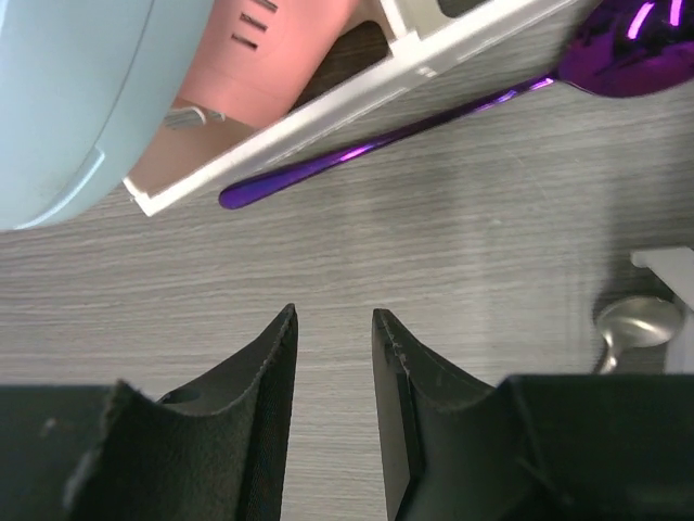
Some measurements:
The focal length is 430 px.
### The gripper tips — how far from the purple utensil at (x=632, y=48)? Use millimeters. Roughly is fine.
About 128 millimetres

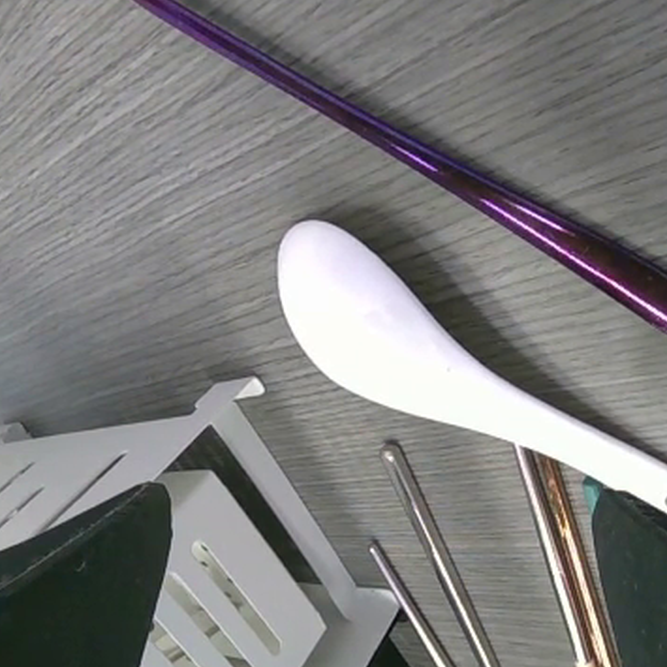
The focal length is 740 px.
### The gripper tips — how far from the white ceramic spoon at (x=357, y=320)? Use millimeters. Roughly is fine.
About 47 millimetres

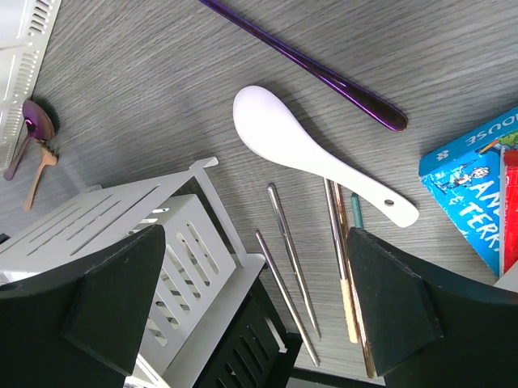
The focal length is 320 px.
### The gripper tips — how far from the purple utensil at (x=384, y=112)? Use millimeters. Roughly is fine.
About 97 millimetres

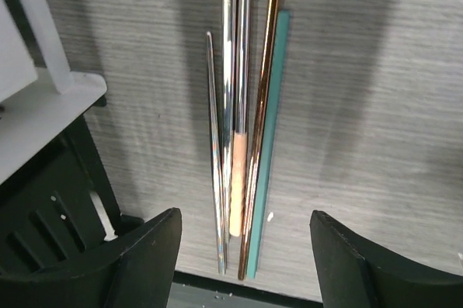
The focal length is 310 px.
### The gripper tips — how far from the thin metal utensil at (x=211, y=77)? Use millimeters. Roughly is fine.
About 66 millimetres

